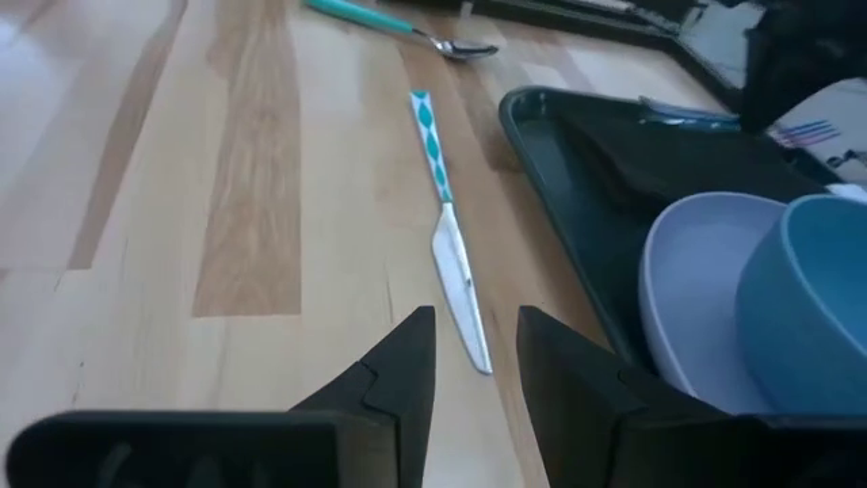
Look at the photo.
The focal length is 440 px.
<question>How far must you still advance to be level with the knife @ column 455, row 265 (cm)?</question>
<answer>13.0</answer>
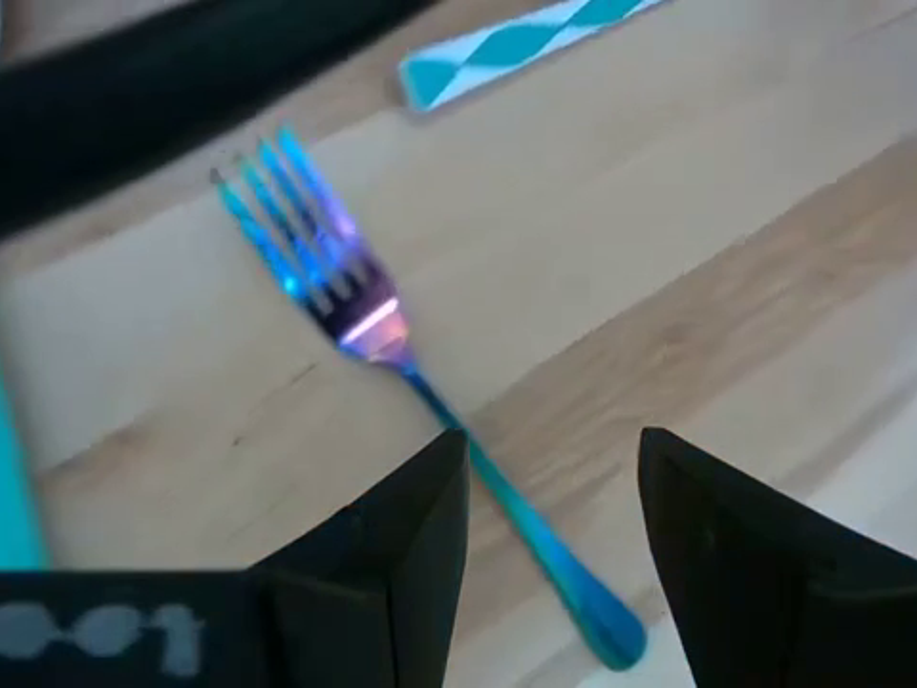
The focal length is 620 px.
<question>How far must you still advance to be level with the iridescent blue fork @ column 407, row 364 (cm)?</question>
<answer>7.7</answer>
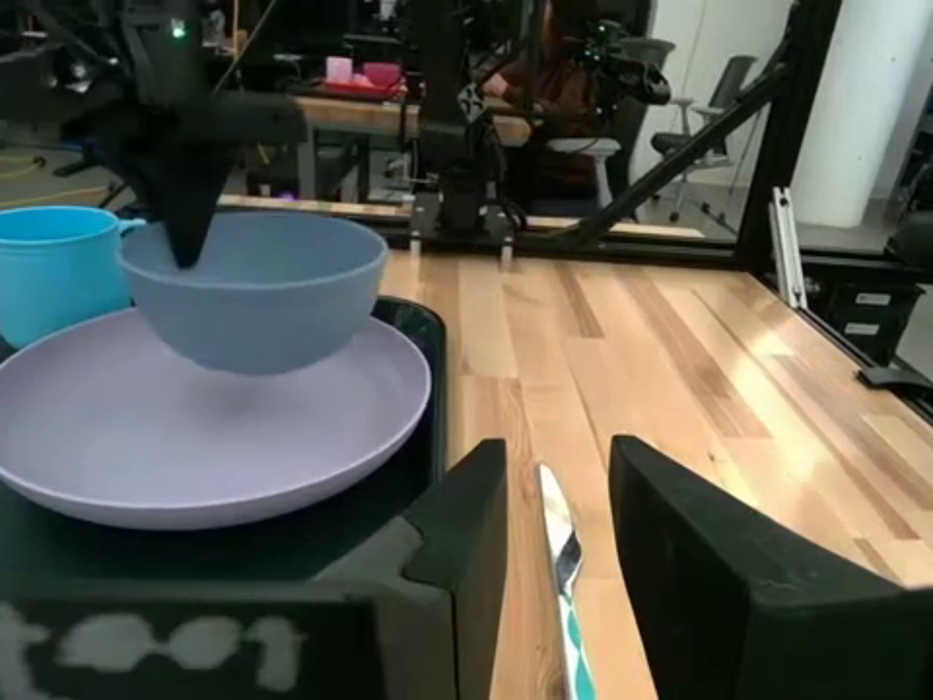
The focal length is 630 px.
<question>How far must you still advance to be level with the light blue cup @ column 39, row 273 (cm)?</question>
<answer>30.2</answer>
